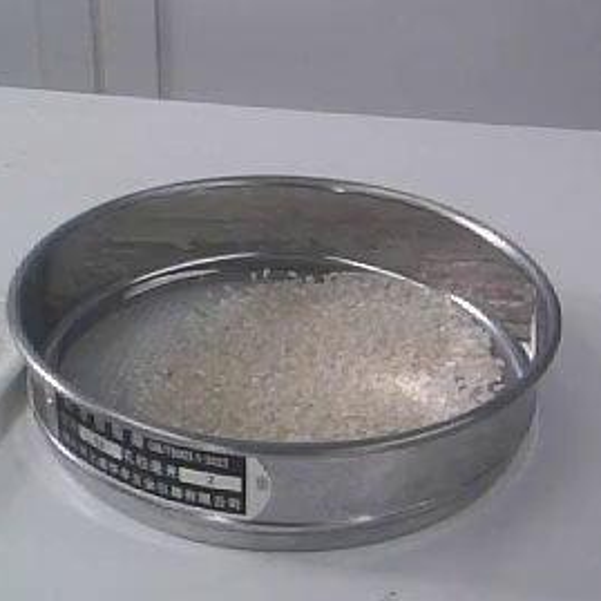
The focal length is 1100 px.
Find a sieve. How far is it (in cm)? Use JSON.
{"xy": [137, 262], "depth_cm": 48.8}
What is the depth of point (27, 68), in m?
1.074
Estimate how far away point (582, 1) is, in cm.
100.8
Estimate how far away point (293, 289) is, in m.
0.496
